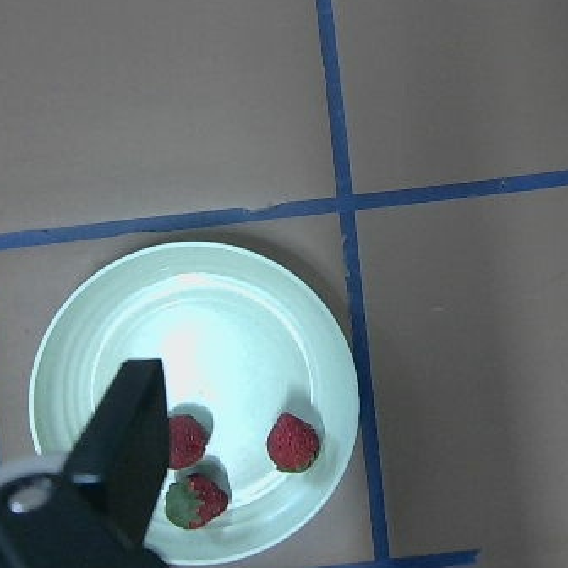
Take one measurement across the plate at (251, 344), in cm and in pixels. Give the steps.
Real span: about 19.6 cm
Opposite edges: (79, 288), (325, 500)
Apparent span = sqrt((325 - 79)^2 + (500 - 288)^2) = 325 px
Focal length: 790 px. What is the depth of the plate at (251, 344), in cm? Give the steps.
Distance = focal length * real span / apparent span = 790 * 19.6 / 325 = 47.6 cm
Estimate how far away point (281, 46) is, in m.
0.487
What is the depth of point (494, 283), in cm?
49.7
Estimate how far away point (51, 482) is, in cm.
10.4
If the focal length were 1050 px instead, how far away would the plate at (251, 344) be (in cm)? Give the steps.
Distance = focal length * real span / apparent span = 1050 * 19.6 / 325 = 63.3 cm
